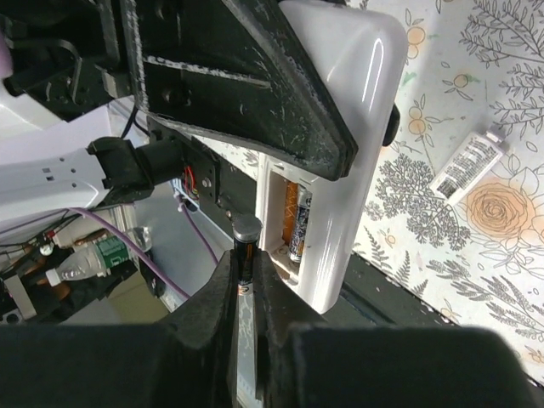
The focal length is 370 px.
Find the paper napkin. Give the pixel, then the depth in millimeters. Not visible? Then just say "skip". skip
Depth of the tabletop at (530,255) from the viewer? Measure in millimeters. Not visible? Then just say "skip". 247 mm
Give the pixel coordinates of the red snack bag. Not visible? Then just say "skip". skip
Between the spot at (51,172) and the remote control, which is further from where the shot was taken? Not visible? Then just say "skip". the spot at (51,172)
